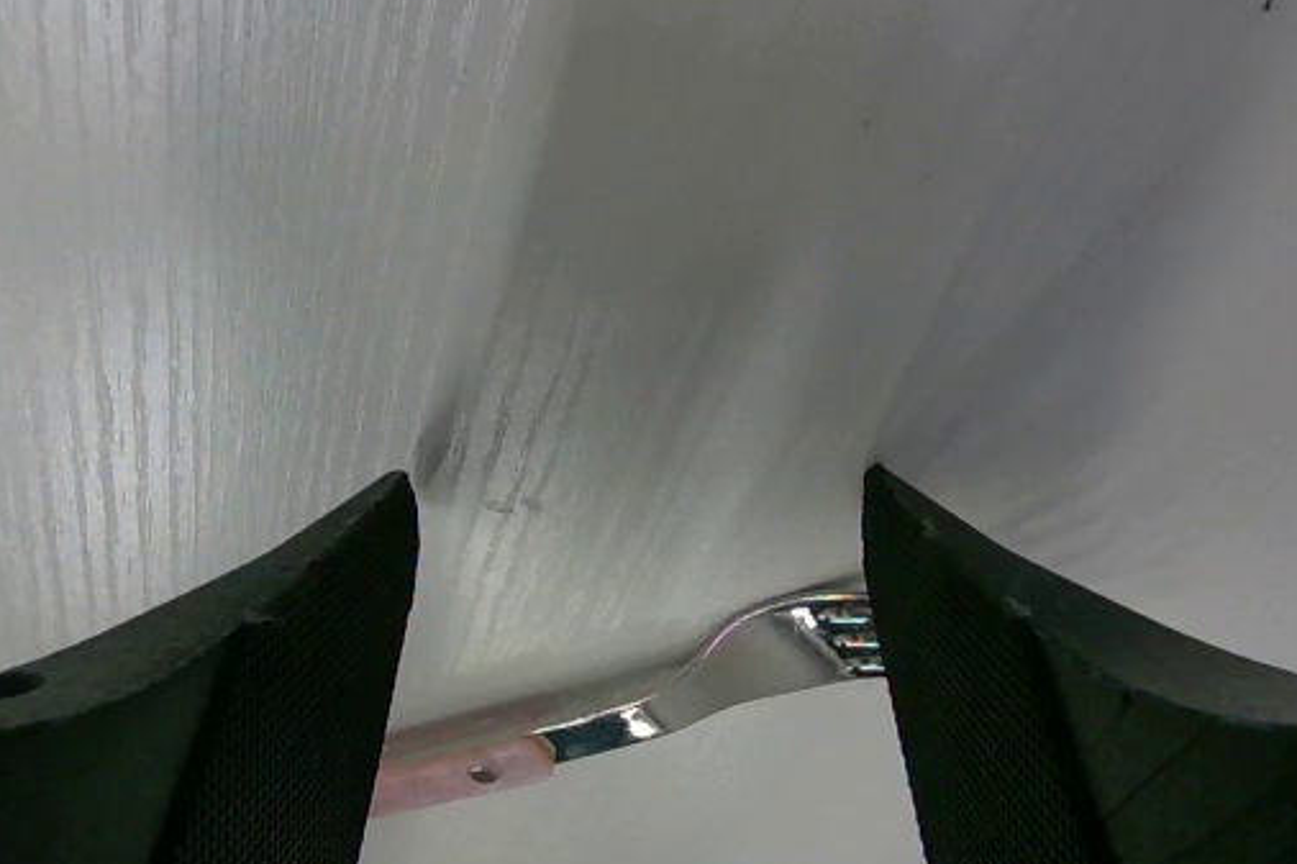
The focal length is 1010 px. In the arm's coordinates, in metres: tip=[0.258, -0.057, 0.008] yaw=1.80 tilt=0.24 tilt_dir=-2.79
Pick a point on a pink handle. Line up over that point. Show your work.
Pink handle: pixel (524, 760)
Going straight down, the gripper lands at: (633, 488)
Offset right in the image ≈ -0.021 m
Offset up in the image ≈ -0.066 m
Image right, in the arm's axes = (cos(yaw), sin(yaw)) = (cos(1.80), sin(1.80)) = (-0.227, 0.974)
Image up, in the arm's axes = (-sin(yaw), cos(yaw)) = (-0.974, -0.227)
Move = offset right * image right + offset up * image up = -0.021 * (-0.227, 0.974) + (-0.066) * (-0.974, -0.227) = (0.069, -0.005) m
Goal = tip + move = (0.258, -0.057) + (0.069, -0.005) = (0.327, -0.062) m
Distance to move = sqrt(0.069^2 + (-0.005)^2) = 0.069 m
Lined up already (within 0.02 m)? 0.069 >= 0.02, so no
